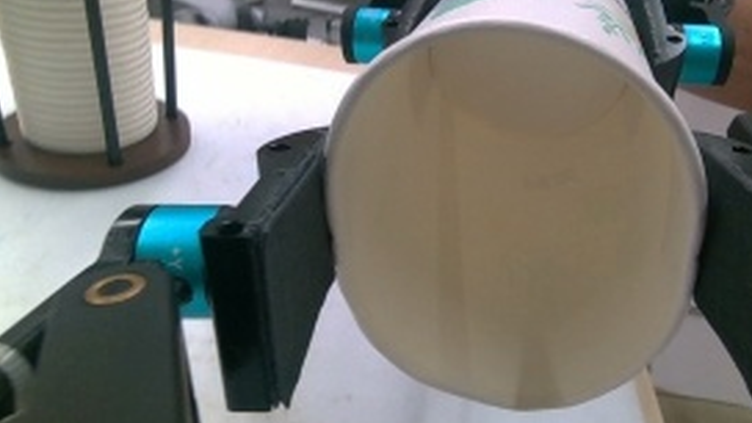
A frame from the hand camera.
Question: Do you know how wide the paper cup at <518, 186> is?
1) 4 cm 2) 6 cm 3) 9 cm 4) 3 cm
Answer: 2) 6 cm

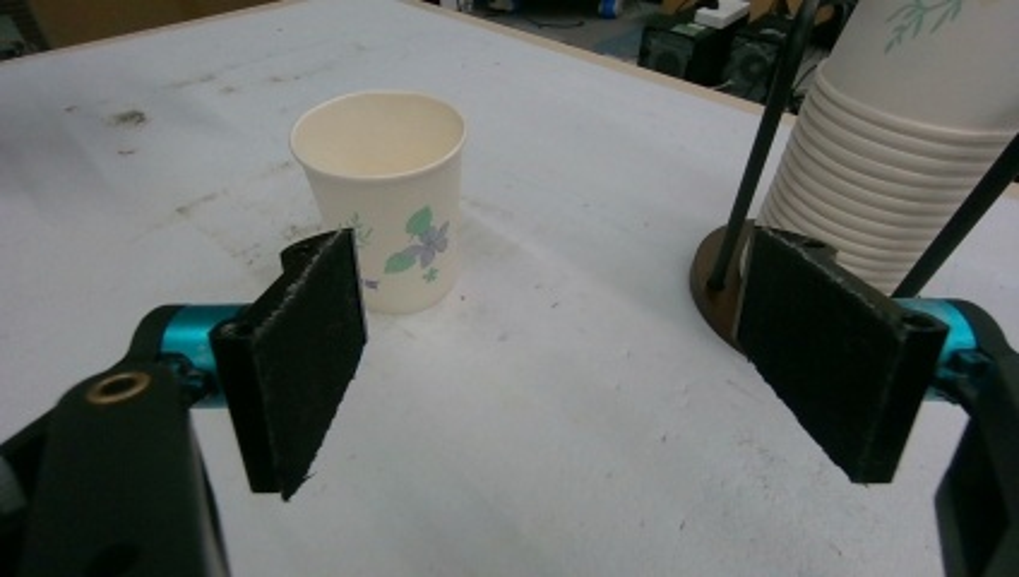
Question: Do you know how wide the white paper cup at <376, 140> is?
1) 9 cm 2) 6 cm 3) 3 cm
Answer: 2) 6 cm

